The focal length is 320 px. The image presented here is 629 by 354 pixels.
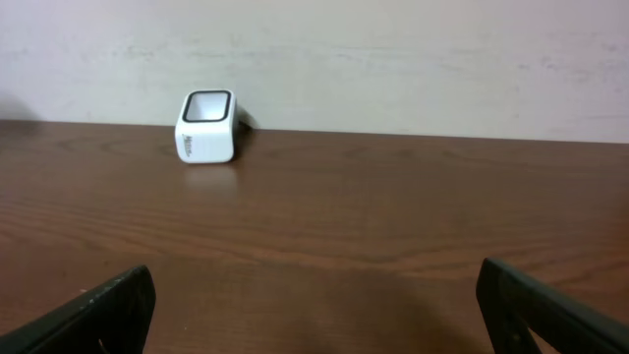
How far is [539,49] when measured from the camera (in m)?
0.492

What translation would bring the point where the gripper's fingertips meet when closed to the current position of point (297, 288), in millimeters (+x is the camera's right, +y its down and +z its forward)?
(-13, 70, 201)

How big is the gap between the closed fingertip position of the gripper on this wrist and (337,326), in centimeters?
19.1

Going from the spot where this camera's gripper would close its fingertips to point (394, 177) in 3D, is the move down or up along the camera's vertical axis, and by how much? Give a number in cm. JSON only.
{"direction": "up", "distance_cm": 3.2}

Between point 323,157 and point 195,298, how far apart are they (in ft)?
0.978

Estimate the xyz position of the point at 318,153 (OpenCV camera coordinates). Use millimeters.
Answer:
(12, -36, 533)

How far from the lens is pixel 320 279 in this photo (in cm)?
30.4

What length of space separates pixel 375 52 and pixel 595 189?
0.369m

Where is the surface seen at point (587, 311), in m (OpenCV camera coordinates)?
(0.056, 0.027, 0.064)

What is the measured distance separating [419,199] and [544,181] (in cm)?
19.4

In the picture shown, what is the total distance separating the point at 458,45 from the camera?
505 mm

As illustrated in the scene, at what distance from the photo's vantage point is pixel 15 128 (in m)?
0.649

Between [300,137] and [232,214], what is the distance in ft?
0.794

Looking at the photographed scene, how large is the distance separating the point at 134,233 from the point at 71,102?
46.6 cm

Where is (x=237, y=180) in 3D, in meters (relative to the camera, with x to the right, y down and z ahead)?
(-0.108, 0.007, 0.462)

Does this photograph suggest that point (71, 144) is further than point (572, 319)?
Yes

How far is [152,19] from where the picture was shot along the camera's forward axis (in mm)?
551

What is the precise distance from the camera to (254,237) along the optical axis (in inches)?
14.06

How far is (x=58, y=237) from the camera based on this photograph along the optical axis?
1.188 ft

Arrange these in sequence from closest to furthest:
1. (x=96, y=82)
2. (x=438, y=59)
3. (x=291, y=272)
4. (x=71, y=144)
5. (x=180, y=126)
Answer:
(x=291, y=272)
(x=180, y=126)
(x=438, y=59)
(x=71, y=144)
(x=96, y=82)

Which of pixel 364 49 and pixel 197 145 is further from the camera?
pixel 364 49

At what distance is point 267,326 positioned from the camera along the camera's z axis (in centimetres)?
26.3

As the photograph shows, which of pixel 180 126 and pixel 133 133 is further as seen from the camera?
pixel 133 133

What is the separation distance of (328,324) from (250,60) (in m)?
0.460

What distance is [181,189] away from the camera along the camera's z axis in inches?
17.57

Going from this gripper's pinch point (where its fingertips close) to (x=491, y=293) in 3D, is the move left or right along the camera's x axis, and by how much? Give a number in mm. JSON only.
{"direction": "right", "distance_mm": 50}

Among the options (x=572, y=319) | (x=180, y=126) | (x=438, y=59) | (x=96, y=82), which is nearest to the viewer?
(x=572, y=319)
